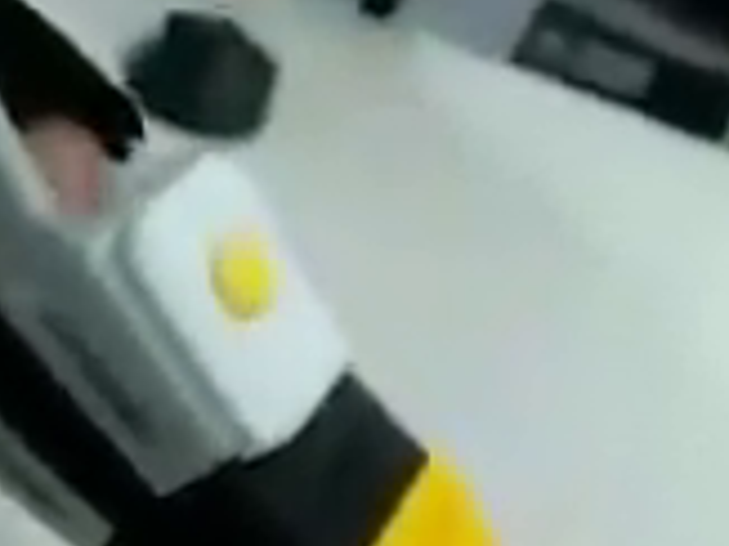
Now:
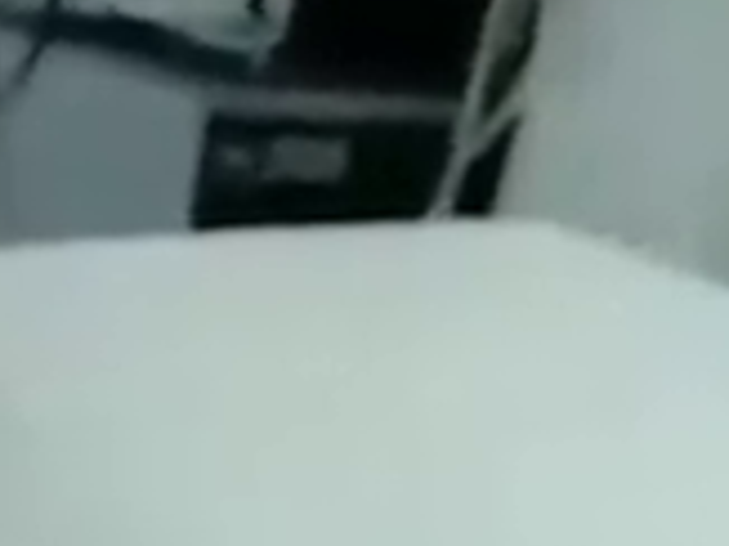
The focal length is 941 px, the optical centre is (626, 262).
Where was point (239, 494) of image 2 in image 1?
[727, 340]
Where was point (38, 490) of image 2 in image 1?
[588, 279]
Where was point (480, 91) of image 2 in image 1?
out of view
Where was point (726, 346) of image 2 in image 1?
out of view
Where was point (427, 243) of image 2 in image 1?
out of view
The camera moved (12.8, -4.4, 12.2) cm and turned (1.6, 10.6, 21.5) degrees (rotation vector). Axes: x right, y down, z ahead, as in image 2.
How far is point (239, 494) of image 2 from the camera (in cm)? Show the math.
In image 1: (727, 340)
Lens distortion: too large to triangulate
Depth by eye ≈ 33.2 cm
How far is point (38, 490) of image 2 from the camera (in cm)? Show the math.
In image 1: (588, 279)
Lens distortion: too large to triangulate
Depth by eye ≈ 28.6 cm
